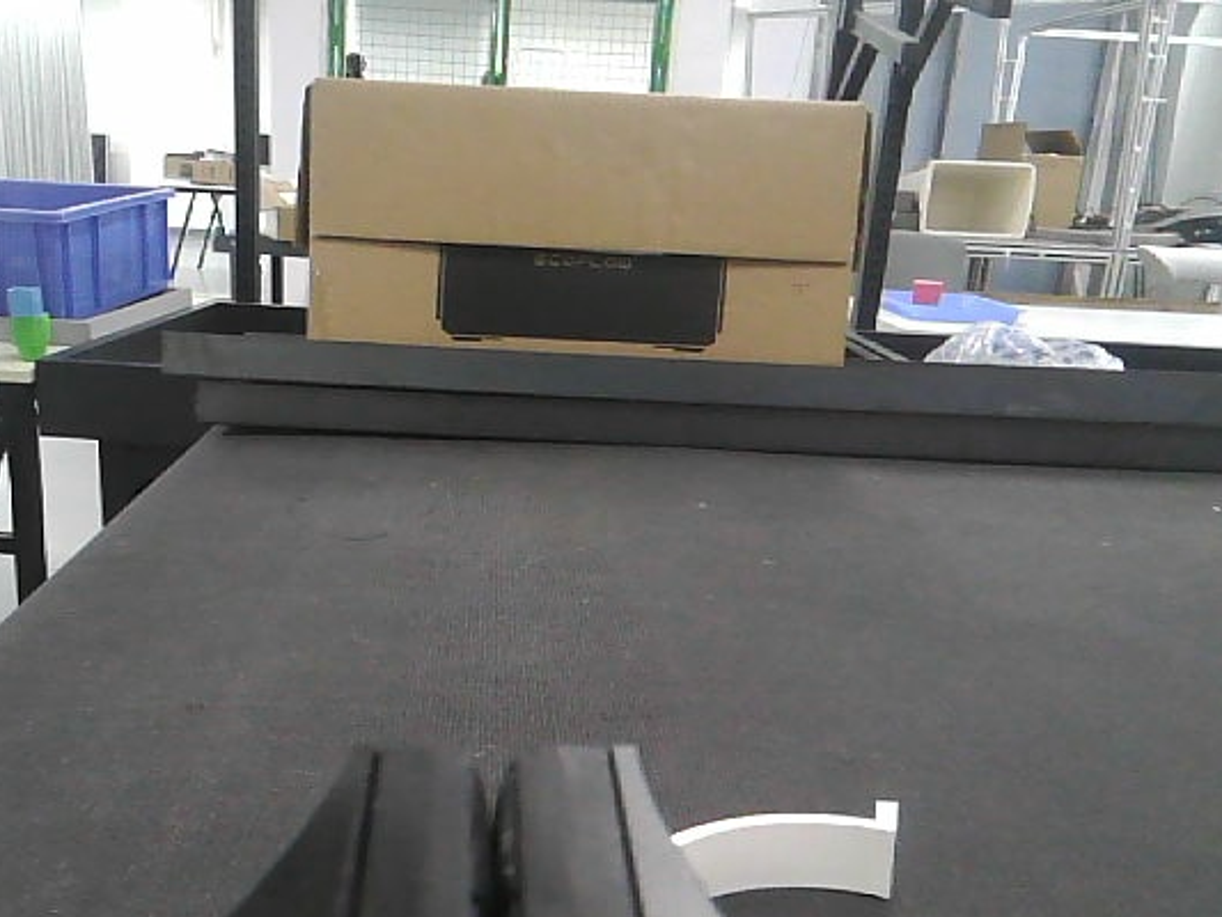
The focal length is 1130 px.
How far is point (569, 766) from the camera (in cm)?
10.4
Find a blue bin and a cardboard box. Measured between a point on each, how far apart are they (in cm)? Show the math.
Blue bin: at (88, 241), depth ≈ 152.0 cm
Cardboard box: at (535, 218), depth ≈ 92.8 cm
Offset across the image ≈ 57.5 cm
Depth offset = 152.0 − 92.8 = 59.2 cm
Total distance = √(offset across the image² + depth offset²) = √(57.5² + 59.2²) = 82.5 cm
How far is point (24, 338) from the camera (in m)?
1.354
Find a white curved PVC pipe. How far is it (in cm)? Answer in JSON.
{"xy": [764, 849], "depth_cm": 38.4}
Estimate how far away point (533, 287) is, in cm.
94.2
